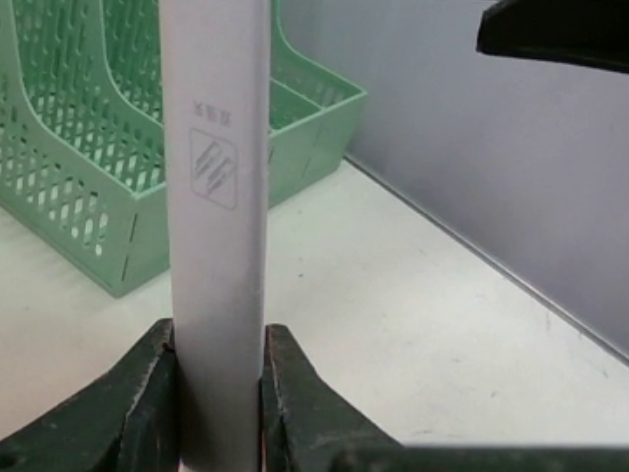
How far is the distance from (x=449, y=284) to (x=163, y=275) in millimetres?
261

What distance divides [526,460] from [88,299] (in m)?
0.46

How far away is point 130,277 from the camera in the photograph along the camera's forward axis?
0.47m

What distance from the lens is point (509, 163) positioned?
71.1 centimetres

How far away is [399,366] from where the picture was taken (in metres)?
0.52

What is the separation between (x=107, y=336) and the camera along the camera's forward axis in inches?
17.45

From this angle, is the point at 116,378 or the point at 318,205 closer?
the point at 116,378

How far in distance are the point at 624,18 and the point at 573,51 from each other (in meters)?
0.02

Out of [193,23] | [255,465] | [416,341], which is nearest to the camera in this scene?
[193,23]

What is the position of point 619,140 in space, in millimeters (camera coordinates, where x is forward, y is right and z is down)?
(644, 272, -85)

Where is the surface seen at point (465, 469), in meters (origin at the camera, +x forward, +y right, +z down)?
(0.034, 0.007, 0.011)

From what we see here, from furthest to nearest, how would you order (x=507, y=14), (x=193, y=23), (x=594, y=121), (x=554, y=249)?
(x=554, y=249) → (x=594, y=121) → (x=507, y=14) → (x=193, y=23)

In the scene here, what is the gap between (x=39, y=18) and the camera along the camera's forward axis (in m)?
0.53

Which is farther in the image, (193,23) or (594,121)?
(594,121)

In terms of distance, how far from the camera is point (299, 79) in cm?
70.0

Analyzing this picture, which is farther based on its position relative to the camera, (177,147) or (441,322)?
(441,322)

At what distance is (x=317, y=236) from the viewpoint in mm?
615

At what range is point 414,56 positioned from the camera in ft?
2.45

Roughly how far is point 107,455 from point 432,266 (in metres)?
0.58

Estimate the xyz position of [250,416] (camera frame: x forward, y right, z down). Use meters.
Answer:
(0.121, -0.011, 0.032)

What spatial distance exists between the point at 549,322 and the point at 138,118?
15.59 inches

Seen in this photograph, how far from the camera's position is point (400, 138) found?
780mm
